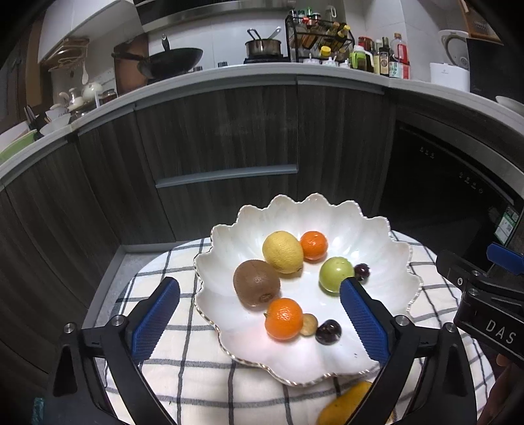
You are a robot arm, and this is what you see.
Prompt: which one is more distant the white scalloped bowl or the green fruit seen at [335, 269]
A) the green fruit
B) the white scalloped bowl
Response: A

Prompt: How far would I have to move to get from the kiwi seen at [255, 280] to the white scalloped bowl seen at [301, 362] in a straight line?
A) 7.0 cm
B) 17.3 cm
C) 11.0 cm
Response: C

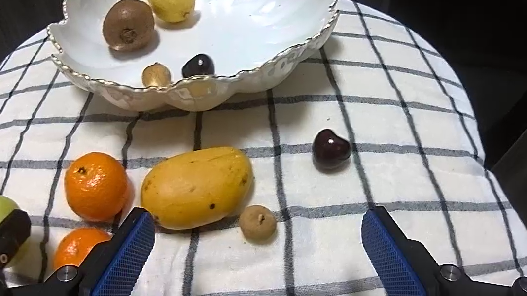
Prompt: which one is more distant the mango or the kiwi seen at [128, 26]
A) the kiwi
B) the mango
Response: A

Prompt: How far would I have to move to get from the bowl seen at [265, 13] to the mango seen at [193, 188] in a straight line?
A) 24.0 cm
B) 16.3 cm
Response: A

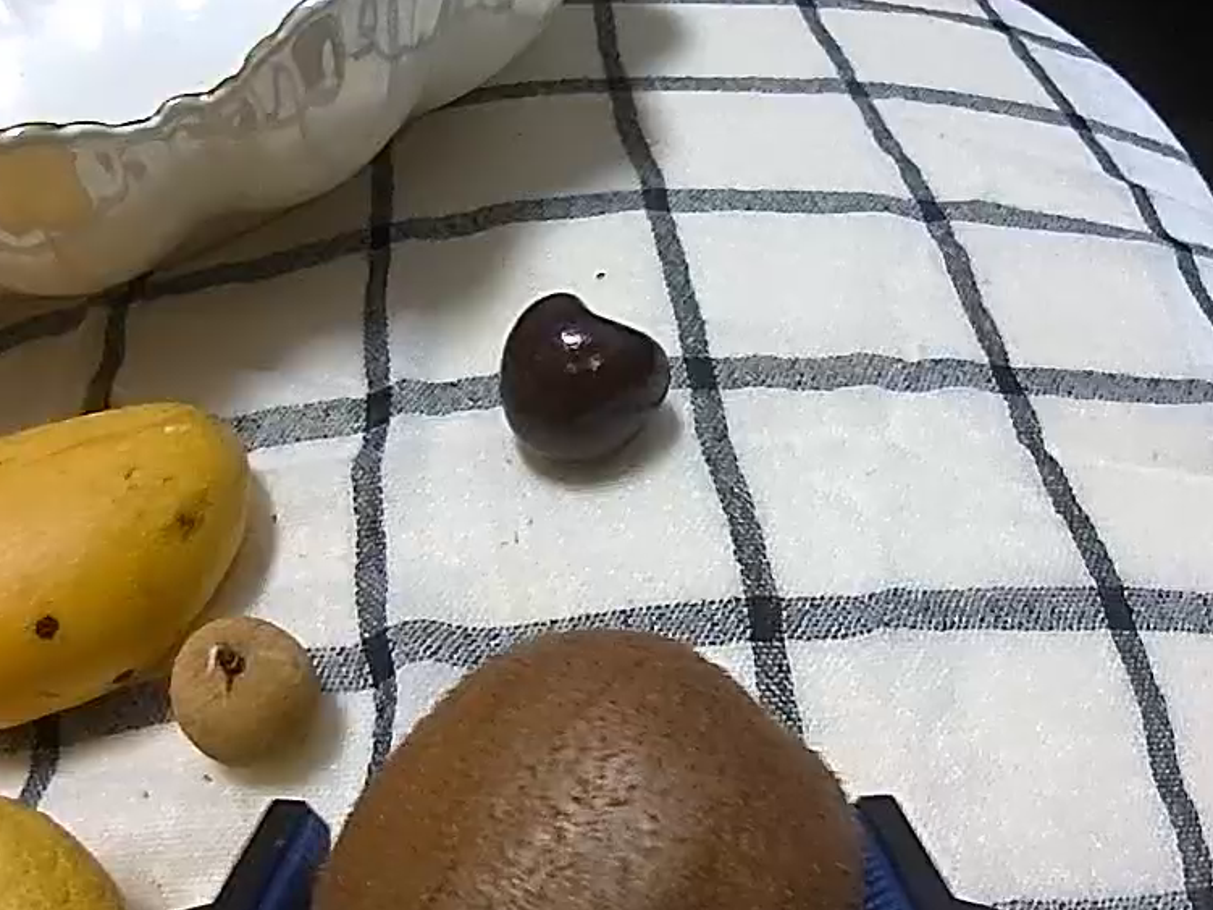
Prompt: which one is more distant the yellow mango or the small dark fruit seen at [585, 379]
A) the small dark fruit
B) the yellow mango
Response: A

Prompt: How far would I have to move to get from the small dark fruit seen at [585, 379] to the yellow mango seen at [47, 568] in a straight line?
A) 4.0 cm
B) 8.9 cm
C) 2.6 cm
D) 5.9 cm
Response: B

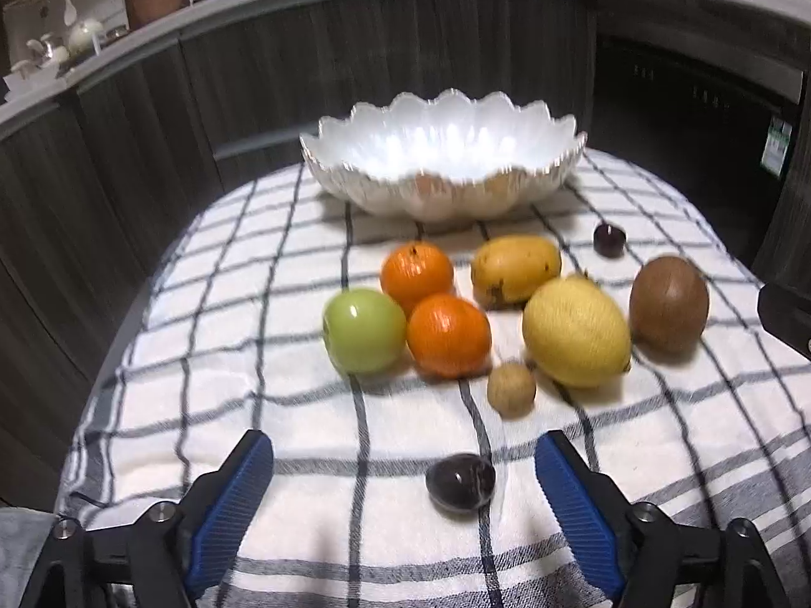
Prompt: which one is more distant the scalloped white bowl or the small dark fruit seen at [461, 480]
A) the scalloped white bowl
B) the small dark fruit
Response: A

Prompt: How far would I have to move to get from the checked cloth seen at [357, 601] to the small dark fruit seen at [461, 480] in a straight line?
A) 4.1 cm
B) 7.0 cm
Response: B

